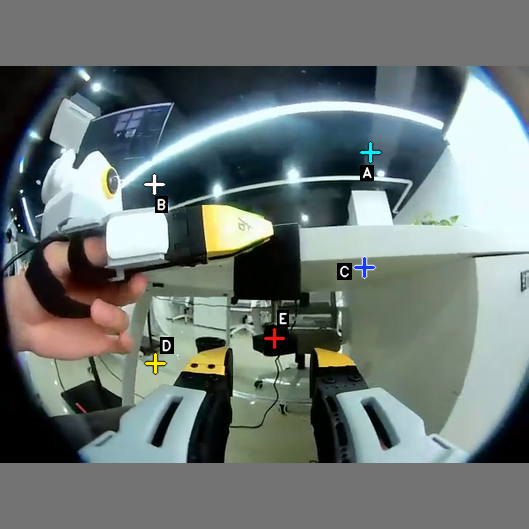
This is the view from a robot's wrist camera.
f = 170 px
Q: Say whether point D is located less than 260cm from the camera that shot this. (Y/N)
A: Y
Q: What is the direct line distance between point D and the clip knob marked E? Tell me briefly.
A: Estimated: 167.4cm.
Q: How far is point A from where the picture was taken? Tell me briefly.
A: 219.6cm from the camera.
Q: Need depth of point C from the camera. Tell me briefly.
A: The camera is 13.3cm from point C.
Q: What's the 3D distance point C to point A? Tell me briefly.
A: About 324.7cm.
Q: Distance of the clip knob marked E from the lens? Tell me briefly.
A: Close to 13.1cm.
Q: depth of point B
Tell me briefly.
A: I'd estimate 293.0cm.
